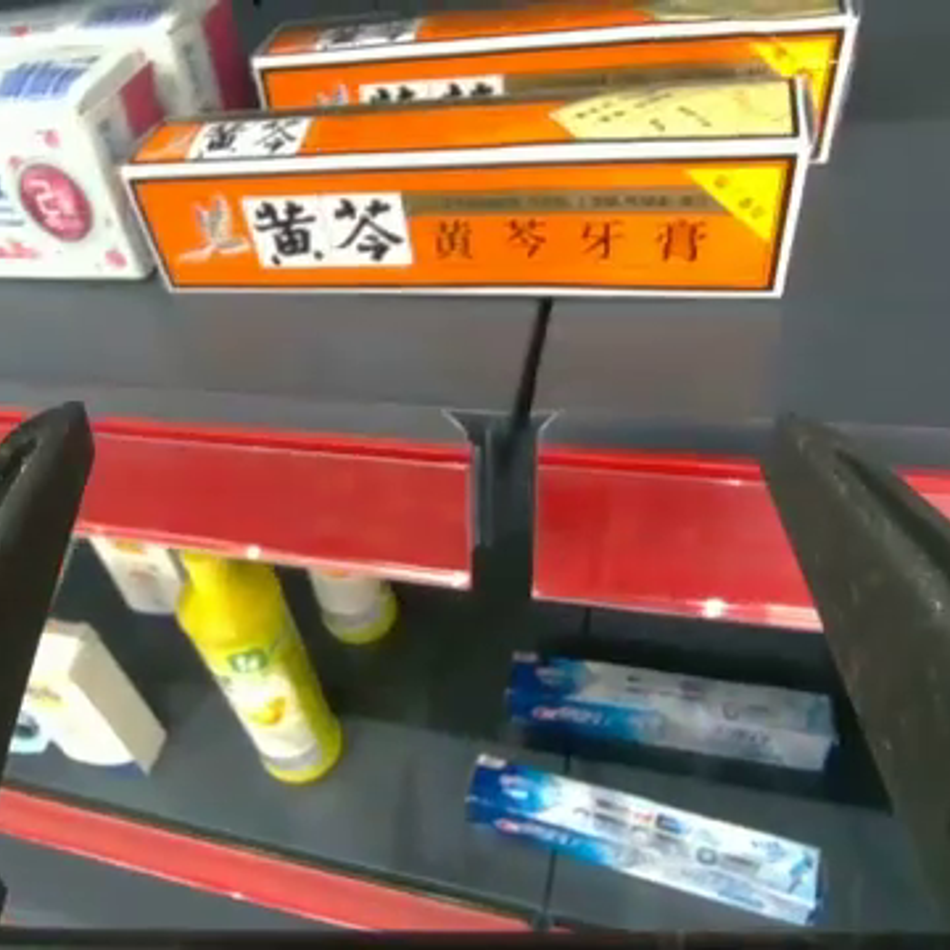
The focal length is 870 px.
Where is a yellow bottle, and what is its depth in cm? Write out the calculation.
Pixel: (254, 661)
Opposite edges: (214, 680), (302, 643)
Apparent size = √((302 - 214)² + (680 - 643)²) = 95 px
Real size ≈ 5.5 cm
Depth = focal length · real size / apparent size = 870 · 5.5 / 95 = 50.4 cm
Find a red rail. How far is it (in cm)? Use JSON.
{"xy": [254, 489], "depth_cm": 25.1}
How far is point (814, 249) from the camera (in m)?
0.251
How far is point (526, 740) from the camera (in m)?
0.600
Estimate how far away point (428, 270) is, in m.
0.262
